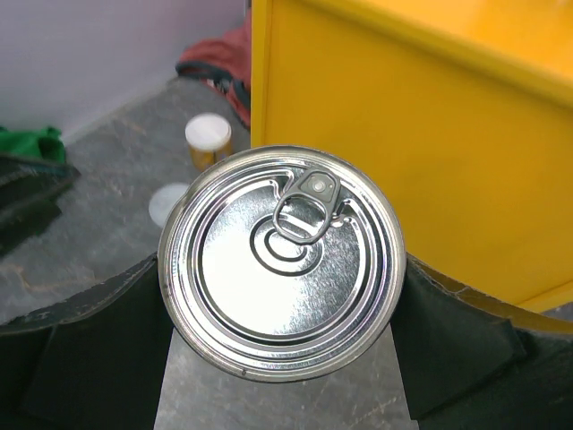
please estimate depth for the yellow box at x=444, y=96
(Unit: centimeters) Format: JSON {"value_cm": 24}
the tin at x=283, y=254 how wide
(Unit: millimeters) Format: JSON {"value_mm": 84}
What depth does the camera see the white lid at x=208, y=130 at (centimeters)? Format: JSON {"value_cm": 51}
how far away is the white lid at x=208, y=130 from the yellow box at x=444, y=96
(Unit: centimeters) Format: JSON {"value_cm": 36}
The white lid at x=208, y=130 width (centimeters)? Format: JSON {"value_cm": 7}
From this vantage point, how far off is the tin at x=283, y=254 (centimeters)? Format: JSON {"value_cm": 12}
